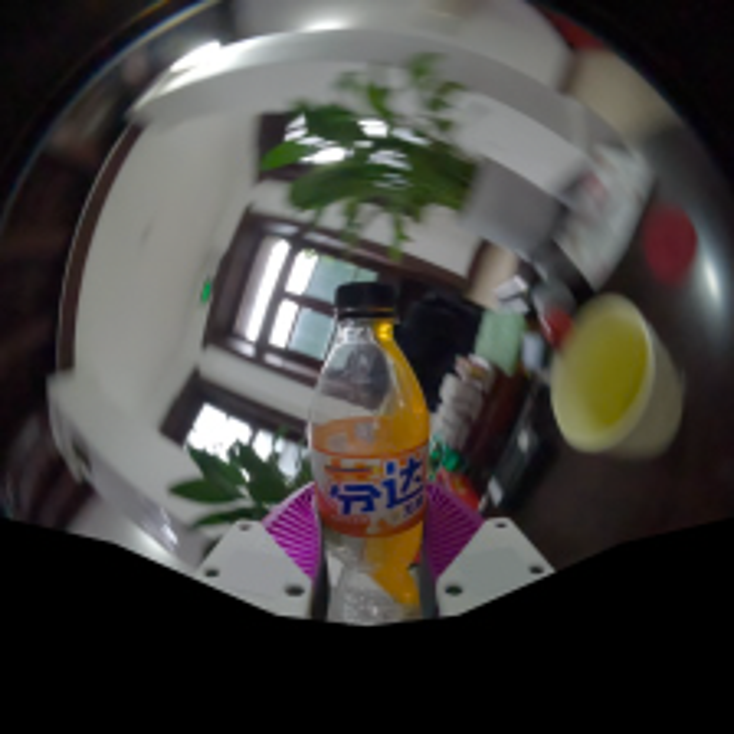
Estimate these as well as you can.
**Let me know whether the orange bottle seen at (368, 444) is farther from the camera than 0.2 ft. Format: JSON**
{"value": true}

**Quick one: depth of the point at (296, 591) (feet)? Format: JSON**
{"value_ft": 0.2}

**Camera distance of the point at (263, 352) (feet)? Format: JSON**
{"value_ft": 11.2}

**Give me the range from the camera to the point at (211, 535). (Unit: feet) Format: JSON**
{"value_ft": 3.0}

